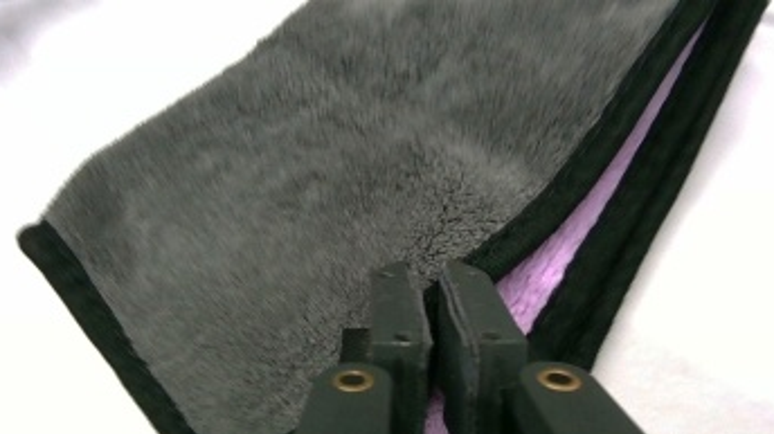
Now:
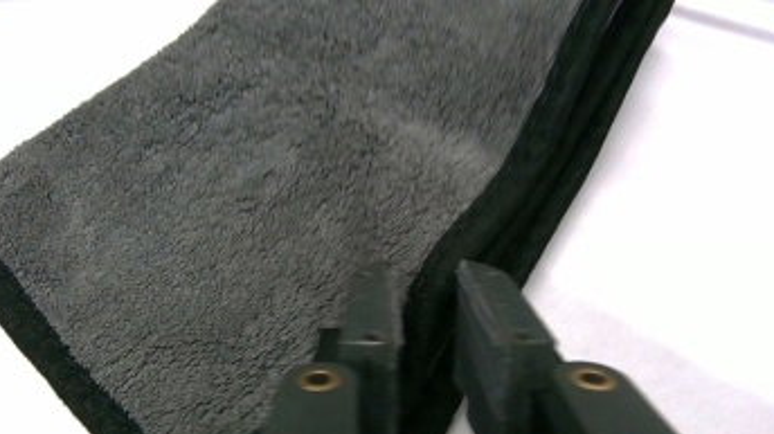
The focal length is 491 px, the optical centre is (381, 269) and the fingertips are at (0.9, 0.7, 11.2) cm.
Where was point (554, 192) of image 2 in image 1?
[645, 211]
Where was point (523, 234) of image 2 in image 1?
[617, 254]
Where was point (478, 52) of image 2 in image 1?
[538, 76]
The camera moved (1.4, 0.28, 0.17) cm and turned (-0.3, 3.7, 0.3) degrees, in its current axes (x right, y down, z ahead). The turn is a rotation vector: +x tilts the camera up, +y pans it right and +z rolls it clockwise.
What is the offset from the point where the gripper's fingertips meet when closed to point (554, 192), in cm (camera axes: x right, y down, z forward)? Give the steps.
In image 1: (645, 211)
Lens distortion: small
Corrected for the turn = (645, 211) rotated by (0.3, -3.7, -0.3) degrees = (605, 209)
Shift in x = 605 - 554 = 51 px
Pixels from centre = 605 - 381 = 224 px
Depth = (focal length * move right - pixels from centre * move ahead) / shift = (491 * 1.4 - 224 * 0.17) / 51 = (687.4 - 38.08) / 51 = 649.32 / 51 = 12.7 cm
Right of the camera = (x - centre x) * depth / focal length = (554 - 381) * 12.7 / 491 = 4.5 cm
Down from the camera = (y - centre y) * depth / focal length = (192 - 269) * 12.7 / 491 = -2.0 cm
From the fingertips = (right, down, depth) - fingertips = (4.5, -2.0, 12.7) - (0.9, 0.7, 11.2) = (3.6, -2.7, 1.5) cm
Between the fingers? no
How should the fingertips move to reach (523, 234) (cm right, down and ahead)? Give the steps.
In image 1: (617, 254)
Lens distortion: small
Corrected for the turn = (617, 254) rotated by (0.3, -3.7, -0.3) degrees = (579, 251)
Shift in x = 579 - 523 = 56 px
Pixels from centre = 579 - 381 = 198 px
Depth = (focal length * move right - pixels from centre * move ahead) / shift = (491 * 1.4 - 198 * 0.17) / 56 = (687.4 - 33.66) / 56 = 653.74 / 56 = 11.7 cm
Right of the camera = (x - centre x) * depth / focal length = (523 - 381) * 11.7 / 491 = 3.4 cm
Down from the camera = (y - centre y) * depth / focal length = (234 - 269) * 11.7 / 491 = -0.8 cm
From the fingertips = (right, down, depth) - fingertips = (3.4, -0.8, 11.7) - (0.9, 0.7, 11.2) = (2.5, -1.5, 0.5) cm
Between the fingers? maybe
